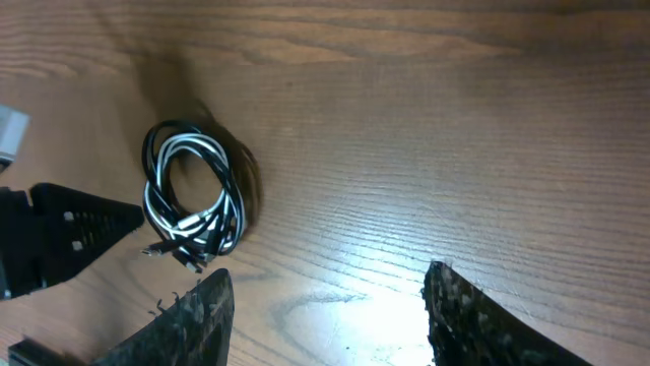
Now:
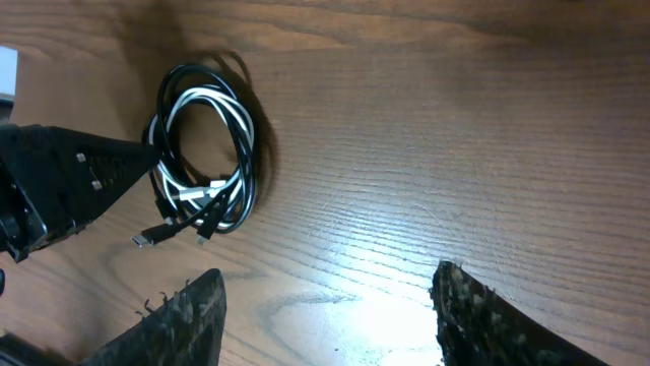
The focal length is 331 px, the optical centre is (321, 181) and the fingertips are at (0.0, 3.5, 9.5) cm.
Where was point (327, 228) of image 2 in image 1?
[338, 229]
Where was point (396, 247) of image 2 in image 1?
[404, 246]
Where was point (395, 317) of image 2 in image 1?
[404, 315]
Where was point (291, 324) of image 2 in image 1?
[304, 324]
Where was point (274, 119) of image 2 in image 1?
[287, 127]
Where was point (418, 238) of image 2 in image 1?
[425, 237]
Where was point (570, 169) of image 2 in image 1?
[567, 169]
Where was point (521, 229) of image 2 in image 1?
[523, 226]
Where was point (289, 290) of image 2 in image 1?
[302, 290]
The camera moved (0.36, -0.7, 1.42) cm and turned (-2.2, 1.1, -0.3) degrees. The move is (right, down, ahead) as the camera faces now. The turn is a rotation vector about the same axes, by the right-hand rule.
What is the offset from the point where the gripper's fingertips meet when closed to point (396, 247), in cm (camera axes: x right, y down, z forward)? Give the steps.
In image 1: (404, 246)
Lens distortion: small
Without the rotation = (404, 246) rotated by (2.2, -1.1, 0.3) degrees = (396, 233)
Parallax in y = 233 - 247 = -14 px
Pixels from centre = 233 - 181 = 52 px
Depth = (focal length * move down - pixels from centre * move ahead) / parallax = (331 * (-0.7) - 52 * 1.42) / (-14) = (-231.7 - 73.84) / (-14) = -305.54 / (-14) = 21.8 cm
Right of the camera = (x - centre x) * depth / focal length = (396 - 321) * 21.8 / 331 = 4.9 cm
Down from the camera = (y - centre y) * depth / focal length = (247 - 181) * 21.8 / 331 = 4.3 cm
Offset = (right, down, depth) - fingertips = (4.9, 4.3, 21.8) - (0.0, 3.5, 9.5) = (4.9, 0.8, 12.3) cm
Would closing now pinch that exact spot? no
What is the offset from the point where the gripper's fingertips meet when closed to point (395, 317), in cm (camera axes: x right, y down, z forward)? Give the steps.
In image 1: (404, 315)
Lens distortion: small
Without the rotation = (404, 315) rotated by (2.2, -1.1, 0.3) degrees = (395, 300)
Parallax in y = 300 - 317 = -17 px
Pixels from centre = 300 - 181 = 119 px
Depth = (focal length * move down - pixels from centre * move ahead) / parallax = (331 * (-0.7) - 119 * 1.42) / (-17) = (-231.7 - 168.98) / (-17) = -400.68 / (-17) = 23.6 cm
Right of the camera = (x - centre x) * depth / focal length = (395 - 321) * 23.6 / 331 = 5.3 cm
Down from the camera = (y - centre y) * depth / focal length = (317 - 181) * 23.6 / 331 = 9.7 cm
Offset = (right, down, depth) - fingertips = (5.3, 9.7, 23.6) - (0.0, 3.5, 9.5) = (5.3, 6.2, 14.1) cm
Would closing now pinch that exact spot? no
